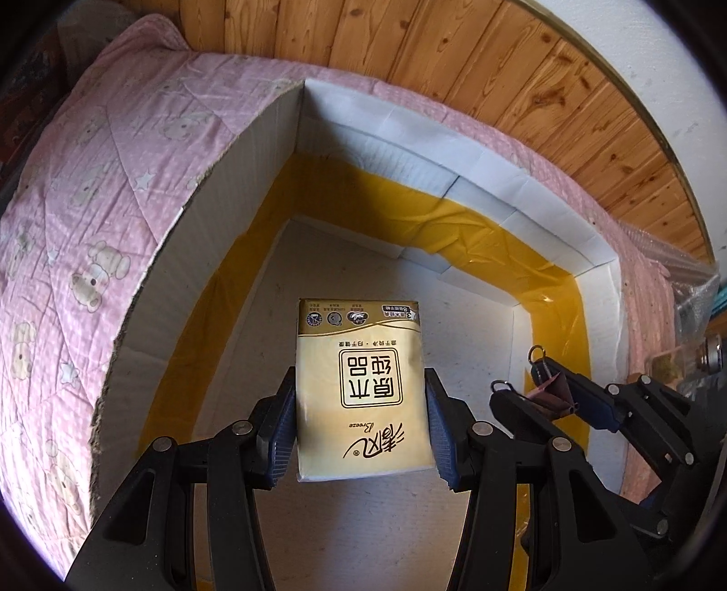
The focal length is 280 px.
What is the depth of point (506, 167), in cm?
11.4
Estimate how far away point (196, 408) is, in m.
0.121
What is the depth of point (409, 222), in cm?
17.5
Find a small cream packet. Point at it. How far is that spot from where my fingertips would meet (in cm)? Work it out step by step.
Where the fingertips would meet: at (359, 375), depth ≈ 13.1 cm
Small cream packet: at (359, 362), depth ≈ 10.3 cm
Forward = object depth - fingertip depth = 10.3 - 13.1 = -2.8 cm
Right of the fingertips ≈ 0.0 cm
Down from the fingertips ≈ -1.2 cm
Total distance = √(forward² + right² + down²) = √((-2.8)² + 0.0² + (-1.2)²) = 3.0 cm
